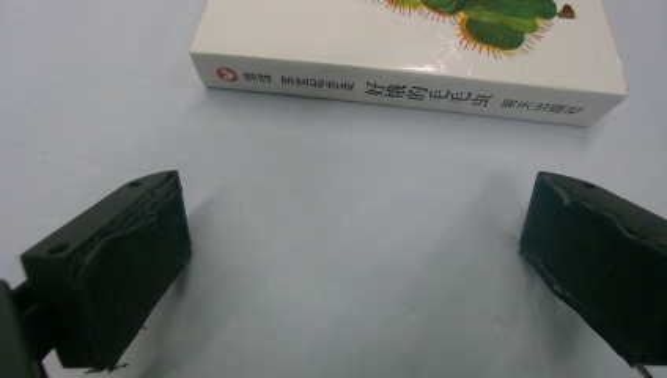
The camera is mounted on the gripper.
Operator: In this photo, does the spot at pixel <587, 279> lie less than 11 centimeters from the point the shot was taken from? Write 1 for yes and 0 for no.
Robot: 1
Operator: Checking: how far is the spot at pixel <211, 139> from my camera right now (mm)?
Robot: Approximately 108 millimeters.
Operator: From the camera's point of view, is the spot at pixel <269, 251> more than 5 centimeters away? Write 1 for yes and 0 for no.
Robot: 1
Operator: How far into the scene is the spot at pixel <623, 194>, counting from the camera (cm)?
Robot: Approximately 10.3 centimeters.
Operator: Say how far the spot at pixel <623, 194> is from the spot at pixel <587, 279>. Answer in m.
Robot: Approximately 0.056 meters.
